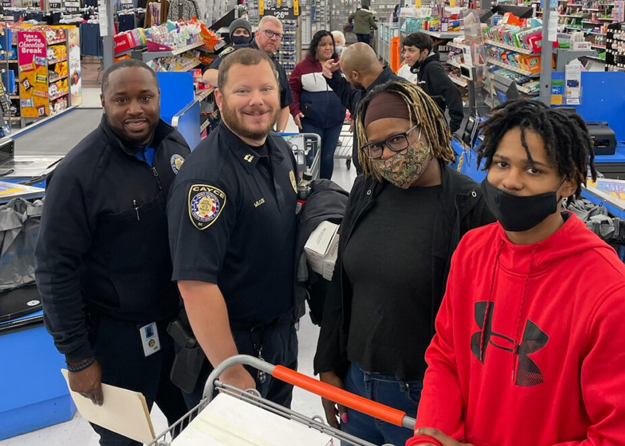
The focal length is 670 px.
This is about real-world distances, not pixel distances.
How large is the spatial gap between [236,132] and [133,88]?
0.39 metres

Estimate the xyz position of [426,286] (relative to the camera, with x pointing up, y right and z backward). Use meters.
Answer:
(-0.15, 0.26, -1.55)

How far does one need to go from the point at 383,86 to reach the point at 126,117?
2.66ft

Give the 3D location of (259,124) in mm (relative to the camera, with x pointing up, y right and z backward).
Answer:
(274, -149, -1872)

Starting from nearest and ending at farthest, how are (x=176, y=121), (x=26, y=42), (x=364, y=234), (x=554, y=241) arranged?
1. (x=554, y=241)
2. (x=364, y=234)
3. (x=176, y=121)
4. (x=26, y=42)

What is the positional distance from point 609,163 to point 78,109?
4225 millimetres

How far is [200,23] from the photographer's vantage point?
916 cm

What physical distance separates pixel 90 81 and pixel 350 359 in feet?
50.9

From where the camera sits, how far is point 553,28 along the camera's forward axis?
17.4 feet

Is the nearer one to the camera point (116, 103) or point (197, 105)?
point (116, 103)

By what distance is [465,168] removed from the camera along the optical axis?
6.17 m

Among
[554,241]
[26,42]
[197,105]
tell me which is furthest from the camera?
[26,42]

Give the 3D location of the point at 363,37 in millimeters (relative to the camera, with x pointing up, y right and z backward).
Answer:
(4905, 1343, -17680)

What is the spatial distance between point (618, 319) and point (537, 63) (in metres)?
5.06

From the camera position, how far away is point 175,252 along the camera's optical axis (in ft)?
5.88

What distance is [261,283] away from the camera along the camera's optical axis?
193 centimetres

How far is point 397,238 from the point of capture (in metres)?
1.57

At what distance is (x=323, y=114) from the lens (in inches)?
247

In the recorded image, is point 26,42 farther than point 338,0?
No

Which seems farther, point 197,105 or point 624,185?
point 197,105

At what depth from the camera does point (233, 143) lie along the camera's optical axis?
1.88 metres

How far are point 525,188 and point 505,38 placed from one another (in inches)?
228

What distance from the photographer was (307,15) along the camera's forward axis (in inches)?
741
